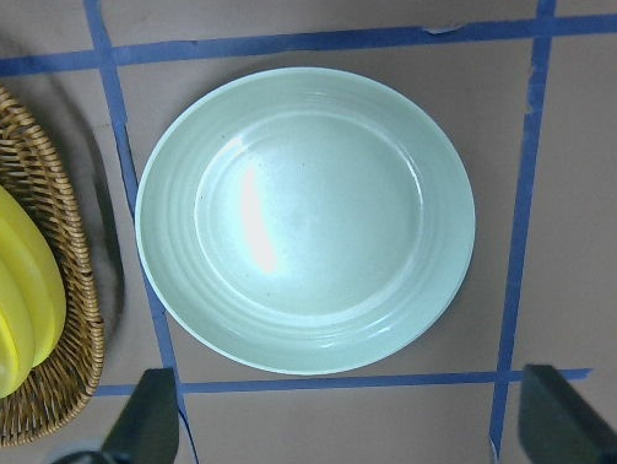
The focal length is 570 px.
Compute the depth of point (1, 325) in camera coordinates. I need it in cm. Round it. 30 centimetres
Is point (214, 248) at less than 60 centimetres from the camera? Yes
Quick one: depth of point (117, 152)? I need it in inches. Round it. 13 inches
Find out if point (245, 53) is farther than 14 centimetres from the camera Yes
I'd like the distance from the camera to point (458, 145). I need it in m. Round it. 0.33 metres
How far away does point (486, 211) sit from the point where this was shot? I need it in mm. 352 millimetres
